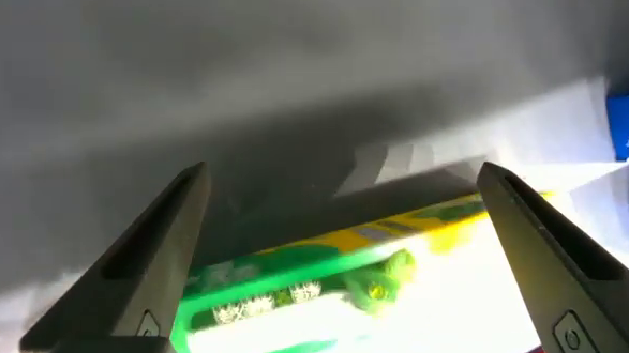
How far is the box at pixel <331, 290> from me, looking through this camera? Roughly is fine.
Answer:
Around 12 centimetres
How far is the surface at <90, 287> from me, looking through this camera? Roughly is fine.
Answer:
Around 7 centimetres
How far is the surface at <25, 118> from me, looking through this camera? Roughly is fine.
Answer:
Around 14 centimetres
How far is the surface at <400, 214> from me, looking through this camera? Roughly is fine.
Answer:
Around 17 centimetres
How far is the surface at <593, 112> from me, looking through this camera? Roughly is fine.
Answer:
Around 19 centimetres
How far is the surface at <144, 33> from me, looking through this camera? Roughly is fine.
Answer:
Around 15 centimetres
